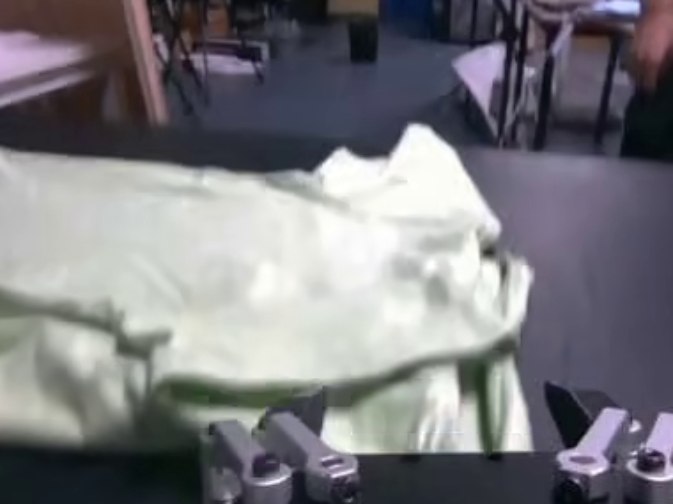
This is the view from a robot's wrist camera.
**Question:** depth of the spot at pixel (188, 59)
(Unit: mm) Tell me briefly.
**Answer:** From where the picture was taken, the spot at pixel (188, 59) is about 4485 millimetres away.

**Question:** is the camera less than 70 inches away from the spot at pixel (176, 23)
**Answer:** No.

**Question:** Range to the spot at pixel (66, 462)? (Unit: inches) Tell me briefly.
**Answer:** The camera sees the spot at pixel (66, 462) at a depth of 10.7 inches.

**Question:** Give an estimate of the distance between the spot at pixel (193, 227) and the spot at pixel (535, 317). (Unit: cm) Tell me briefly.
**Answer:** Straight-line distance, the spot at pixel (193, 227) to the spot at pixel (535, 317): 26.0 centimetres.

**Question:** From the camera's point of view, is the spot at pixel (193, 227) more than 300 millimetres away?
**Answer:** Yes.

